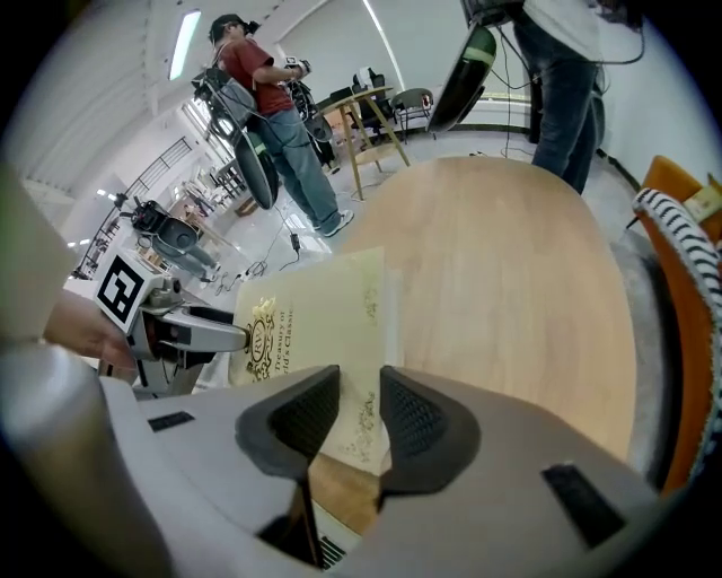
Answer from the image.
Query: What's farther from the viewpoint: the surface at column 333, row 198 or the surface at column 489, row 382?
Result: surface at column 333, row 198
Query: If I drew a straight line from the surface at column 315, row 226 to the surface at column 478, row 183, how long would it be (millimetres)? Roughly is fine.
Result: 1147
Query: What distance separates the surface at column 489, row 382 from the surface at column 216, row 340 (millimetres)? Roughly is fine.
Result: 307
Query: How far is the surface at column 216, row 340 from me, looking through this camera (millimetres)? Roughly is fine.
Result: 154
